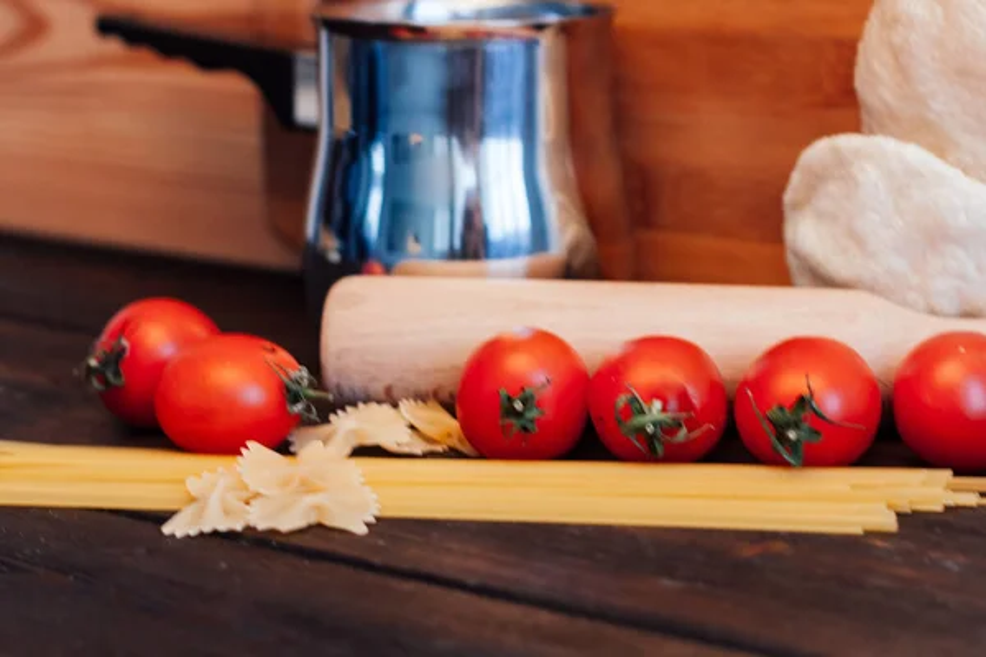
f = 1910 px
Operator: The length of the cherry tomato at pixel (234, 395) is what? I need it in inches. Reply in plain English.
Robot: The maximum extent of the cherry tomato at pixel (234, 395) is roughly 2.0 inches.
Operator: The length of the farfalle pasta piece at pixel (367, 432) is what? I need it in inches. Reply in plain English.
Robot: The maximum extent of the farfalle pasta piece at pixel (367, 432) is roughly 1.8 inches.
Operator: Give the depth of the farfalle pasta piece at pixel (367, 432) relative to the camera. I need it in inches. Reply in plain English.
Robot: The farfalle pasta piece at pixel (367, 432) appears at a camera distance of 22.7 inches.
Operator: Measure the cherry tomato at pixel (234, 395) to the pot handle at pixel (232, 55), straight line. I need it in inches. Reply in plain English.
Robot: Straight-line distance, the cherry tomato at pixel (234, 395) to the pot handle at pixel (232, 55): 8.1 inches.
Operator: How far should the jaws open to grab the cherry tomato at pixel (234, 395)? I need it in inches. Reply in plain English.
Robot: Width-wise, the cherry tomato at pixel (234, 395) comes in at 1.4 inches.
